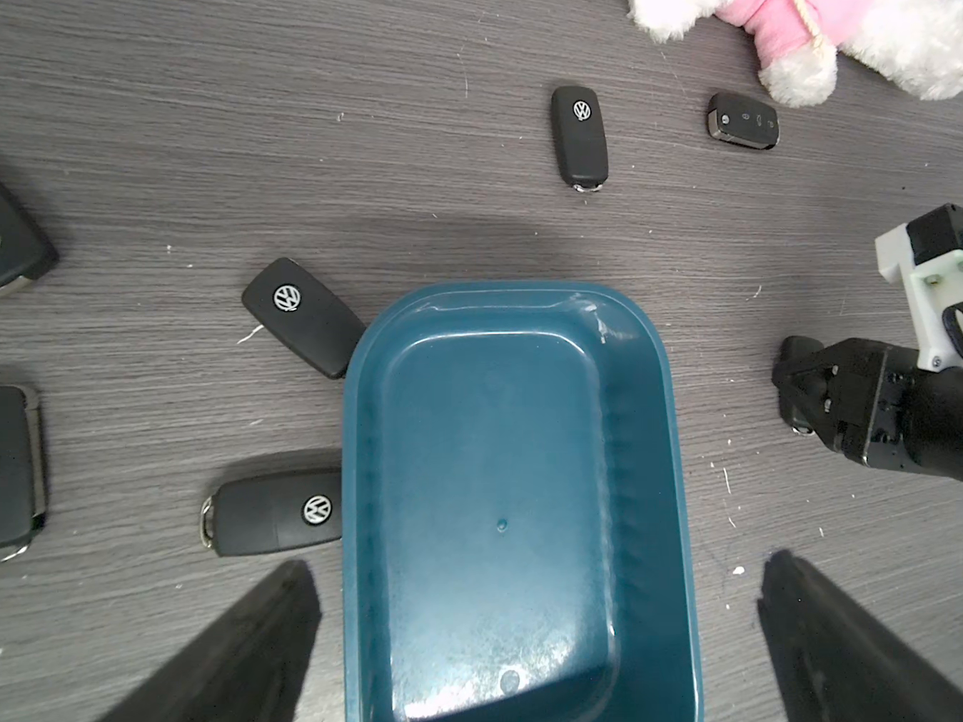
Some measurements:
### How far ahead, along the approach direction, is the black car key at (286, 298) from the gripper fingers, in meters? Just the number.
0.164

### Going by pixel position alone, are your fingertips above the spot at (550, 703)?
yes

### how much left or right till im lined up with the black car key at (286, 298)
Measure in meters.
0.128 left

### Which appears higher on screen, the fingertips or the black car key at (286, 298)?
the black car key at (286, 298)

